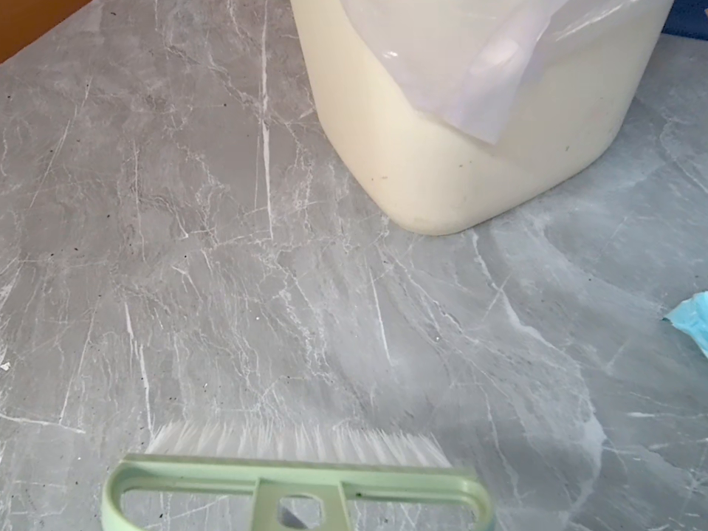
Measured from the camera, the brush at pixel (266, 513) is 9.8 cm away.
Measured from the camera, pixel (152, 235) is 38.1 cm away.
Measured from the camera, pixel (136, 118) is 47.8 cm away.
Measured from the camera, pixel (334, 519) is 9.7 cm away.
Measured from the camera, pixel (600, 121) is 32.2 cm away.
